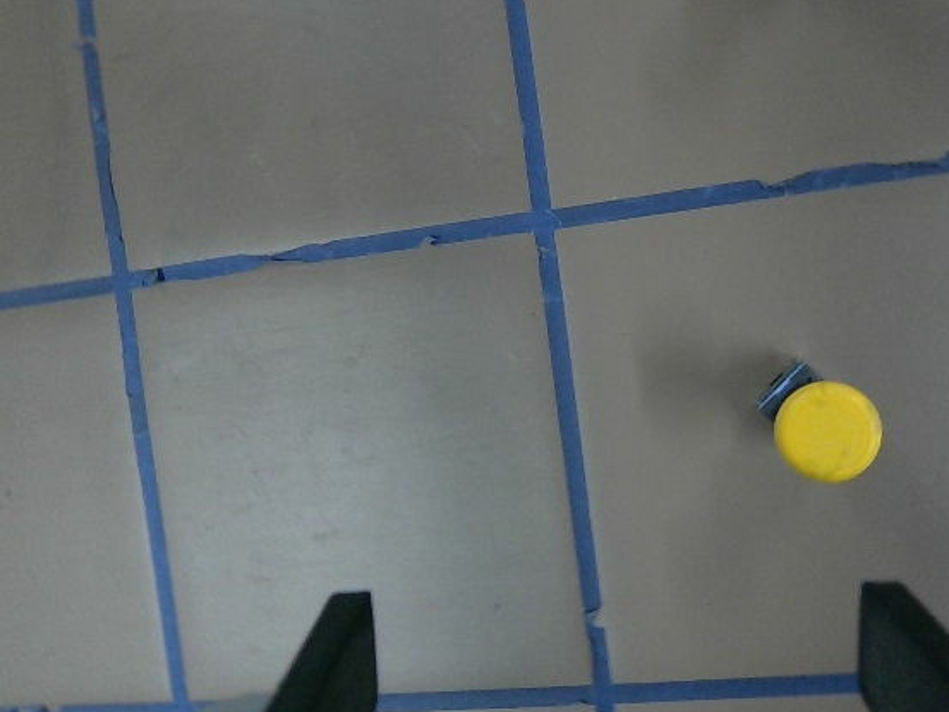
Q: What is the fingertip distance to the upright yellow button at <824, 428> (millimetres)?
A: 173
